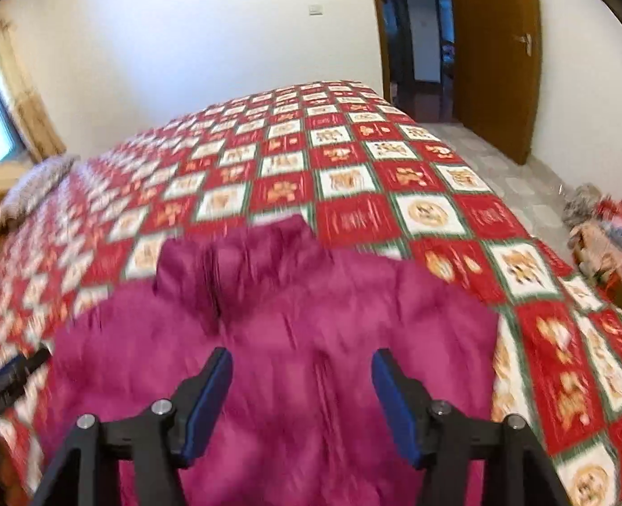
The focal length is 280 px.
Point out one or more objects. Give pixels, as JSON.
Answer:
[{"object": "floor", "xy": [535, 197]}]

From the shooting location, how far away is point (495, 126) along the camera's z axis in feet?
5.450

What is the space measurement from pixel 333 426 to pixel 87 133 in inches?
95.98

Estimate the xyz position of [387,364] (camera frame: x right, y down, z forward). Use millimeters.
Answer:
(30, 42, 96)

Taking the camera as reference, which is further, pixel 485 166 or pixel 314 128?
pixel 485 166

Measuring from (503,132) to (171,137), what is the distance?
7.088ft

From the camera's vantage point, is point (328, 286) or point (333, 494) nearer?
point (333, 494)

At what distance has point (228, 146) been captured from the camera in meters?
0.585

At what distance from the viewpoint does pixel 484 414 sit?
5.30 inches

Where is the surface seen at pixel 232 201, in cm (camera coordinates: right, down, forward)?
(-11.8, -8.0, 40.3)

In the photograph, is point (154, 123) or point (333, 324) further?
point (154, 123)

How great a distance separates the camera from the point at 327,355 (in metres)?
0.202

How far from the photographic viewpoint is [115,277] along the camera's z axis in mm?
329

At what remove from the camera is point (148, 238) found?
1.239 ft

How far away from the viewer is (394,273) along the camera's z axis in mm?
244

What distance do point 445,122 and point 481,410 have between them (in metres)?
2.606

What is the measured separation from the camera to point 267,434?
16.5cm

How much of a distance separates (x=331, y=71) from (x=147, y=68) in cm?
132.3
